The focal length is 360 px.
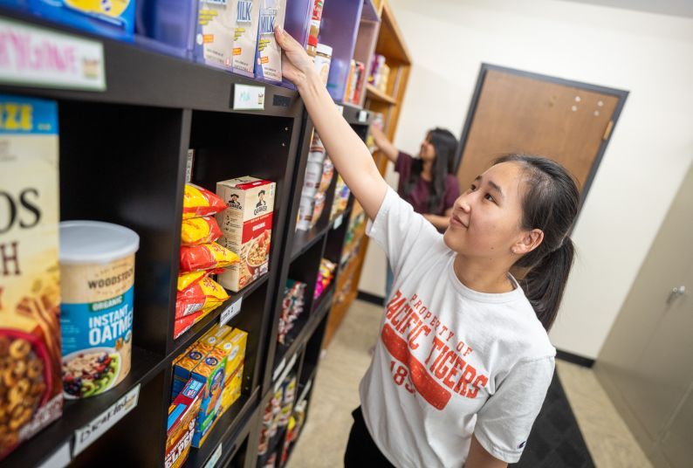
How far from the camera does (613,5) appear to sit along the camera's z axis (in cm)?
290

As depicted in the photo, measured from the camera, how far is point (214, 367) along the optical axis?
3.16 ft

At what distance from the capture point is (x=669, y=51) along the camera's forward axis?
116 inches

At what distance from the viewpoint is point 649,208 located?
10.6 feet

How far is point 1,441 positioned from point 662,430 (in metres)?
3.66

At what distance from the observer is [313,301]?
1784 mm

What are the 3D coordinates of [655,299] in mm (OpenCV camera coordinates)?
(2601, 548, 3076)

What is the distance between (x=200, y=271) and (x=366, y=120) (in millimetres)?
1049

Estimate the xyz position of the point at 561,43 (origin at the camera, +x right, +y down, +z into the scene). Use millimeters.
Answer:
(1825, -1618, 3096)

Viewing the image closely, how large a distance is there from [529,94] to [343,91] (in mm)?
2539

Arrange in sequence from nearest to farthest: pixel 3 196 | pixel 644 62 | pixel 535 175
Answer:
pixel 3 196, pixel 535 175, pixel 644 62

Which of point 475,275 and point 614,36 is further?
point 614,36

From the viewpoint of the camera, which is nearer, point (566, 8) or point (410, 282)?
point (410, 282)

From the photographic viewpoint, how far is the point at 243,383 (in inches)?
47.9

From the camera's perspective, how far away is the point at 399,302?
1208 millimetres

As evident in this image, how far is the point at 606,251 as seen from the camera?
11.2ft

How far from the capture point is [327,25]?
1.38 m

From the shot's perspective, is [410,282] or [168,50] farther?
[410,282]

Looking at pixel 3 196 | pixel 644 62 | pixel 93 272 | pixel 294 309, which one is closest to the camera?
pixel 3 196

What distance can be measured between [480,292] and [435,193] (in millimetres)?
1812

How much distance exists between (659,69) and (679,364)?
7.60 feet

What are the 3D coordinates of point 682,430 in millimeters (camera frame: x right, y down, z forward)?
(2268, 1324, 2467)

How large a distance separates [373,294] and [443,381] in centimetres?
304
